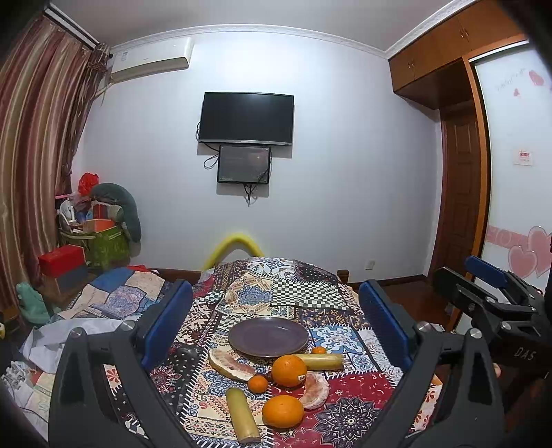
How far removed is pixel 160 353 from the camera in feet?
0.211

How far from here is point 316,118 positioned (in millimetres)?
1608

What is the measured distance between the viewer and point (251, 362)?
0.380m

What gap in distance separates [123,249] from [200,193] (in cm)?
83.4

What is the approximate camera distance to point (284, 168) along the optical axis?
1.652 metres

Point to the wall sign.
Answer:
(524, 157)

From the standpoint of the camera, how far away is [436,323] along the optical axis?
1237 millimetres

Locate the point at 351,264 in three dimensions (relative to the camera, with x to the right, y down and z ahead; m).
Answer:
(0.698, 0.397, 1.887)

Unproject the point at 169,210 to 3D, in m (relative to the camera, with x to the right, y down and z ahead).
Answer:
(-0.876, -0.095, 1.589)

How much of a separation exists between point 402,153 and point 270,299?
6.235 ft

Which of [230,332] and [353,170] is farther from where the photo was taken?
[353,170]

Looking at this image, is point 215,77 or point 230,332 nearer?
point 230,332

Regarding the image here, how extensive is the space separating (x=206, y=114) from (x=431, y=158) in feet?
7.463

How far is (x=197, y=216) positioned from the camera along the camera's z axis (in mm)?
1629

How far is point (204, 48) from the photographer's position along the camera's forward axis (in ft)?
4.488

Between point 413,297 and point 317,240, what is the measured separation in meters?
1.184

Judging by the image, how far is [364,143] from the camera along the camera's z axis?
5.550 feet
